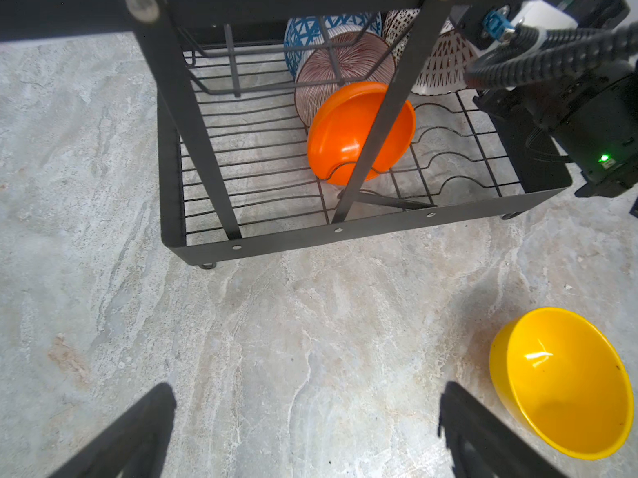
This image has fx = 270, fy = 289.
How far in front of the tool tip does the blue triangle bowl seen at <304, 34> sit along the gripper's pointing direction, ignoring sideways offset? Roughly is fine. 29cm
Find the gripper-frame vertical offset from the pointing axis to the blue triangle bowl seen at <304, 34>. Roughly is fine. up 14cm
